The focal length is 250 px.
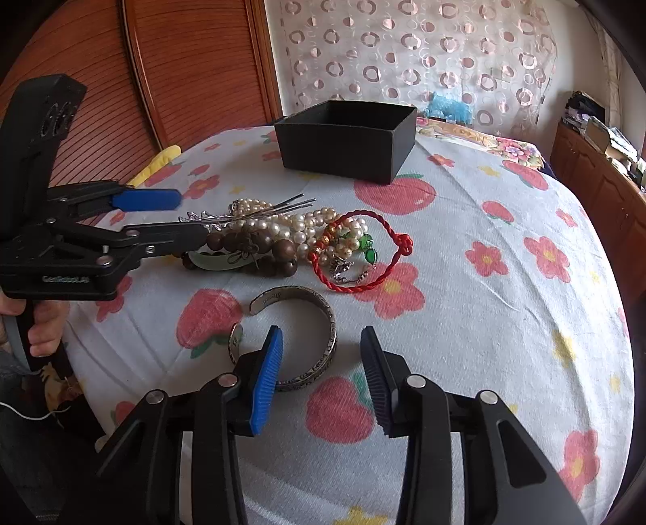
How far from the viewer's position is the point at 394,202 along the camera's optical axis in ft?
0.675

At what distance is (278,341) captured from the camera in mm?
111

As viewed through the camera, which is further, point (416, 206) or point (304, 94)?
point (304, 94)

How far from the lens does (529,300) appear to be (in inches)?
4.98

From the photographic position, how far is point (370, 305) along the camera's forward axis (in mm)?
143

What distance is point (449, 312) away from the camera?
0.132 m

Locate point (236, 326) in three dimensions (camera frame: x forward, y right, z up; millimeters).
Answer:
(132, -47, -30)

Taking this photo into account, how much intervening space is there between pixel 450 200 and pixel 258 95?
52.54 inches

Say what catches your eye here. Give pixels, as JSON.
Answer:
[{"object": "silver cuff bracelet", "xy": [329, 323]}, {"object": "red cord bracelet", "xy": [363, 250]}]

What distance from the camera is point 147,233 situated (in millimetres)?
108

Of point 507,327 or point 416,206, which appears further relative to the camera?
point 416,206

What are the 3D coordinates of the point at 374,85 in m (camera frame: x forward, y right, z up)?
(1.575, 0.432, 1.527)

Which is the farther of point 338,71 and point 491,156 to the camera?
point 338,71

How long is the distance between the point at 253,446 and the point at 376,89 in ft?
7.333

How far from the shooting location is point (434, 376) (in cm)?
11.0

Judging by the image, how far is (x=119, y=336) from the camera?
0.142 m

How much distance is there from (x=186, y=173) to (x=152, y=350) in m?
0.290

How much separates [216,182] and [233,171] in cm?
2.7
